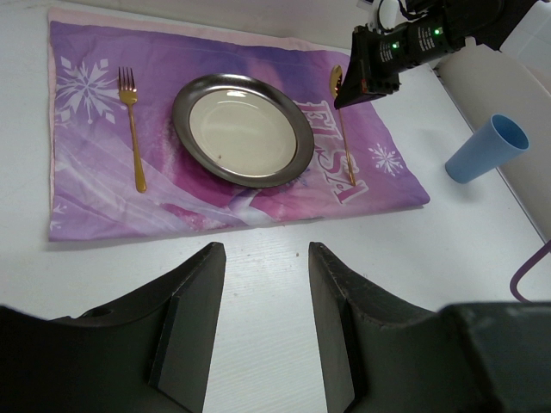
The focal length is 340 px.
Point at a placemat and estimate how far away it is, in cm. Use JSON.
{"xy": [96, 201], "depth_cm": 39.9}
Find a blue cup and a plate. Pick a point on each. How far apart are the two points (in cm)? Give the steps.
Blue cup: at (500, 141), depth ~ 58.1 cm
Plate: at (236, 124), depth ~ 53.2 cm
Difference in the image plane ~ 45.4 cm
Depth difference = 58.1 - 53.2 = 4.9 cm
Distance = sqrt(difference in the image plane**2 + depth difference**2) = sqrt(45.4**2 + 4.9**2) = 45.7 cm
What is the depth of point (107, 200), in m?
0.404
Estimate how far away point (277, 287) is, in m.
0.435
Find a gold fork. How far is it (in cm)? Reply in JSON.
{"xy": [126, 86], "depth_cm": 49.6}
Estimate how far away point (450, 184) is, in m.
0.675
